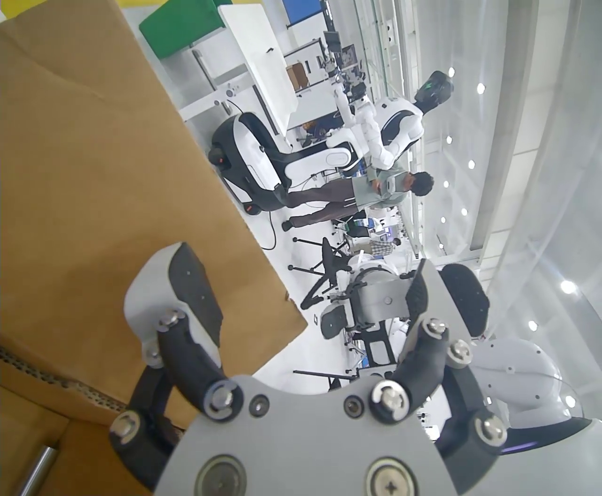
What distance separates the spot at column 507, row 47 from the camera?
approx. 5.76 m
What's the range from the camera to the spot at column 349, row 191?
approx. 2.20 m
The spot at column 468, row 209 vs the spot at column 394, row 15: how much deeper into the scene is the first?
approx. 1.96 m
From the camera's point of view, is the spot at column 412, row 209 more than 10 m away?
nope
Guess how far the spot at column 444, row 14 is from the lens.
approx. 6.07 m
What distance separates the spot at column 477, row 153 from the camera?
approx. 7.83 m
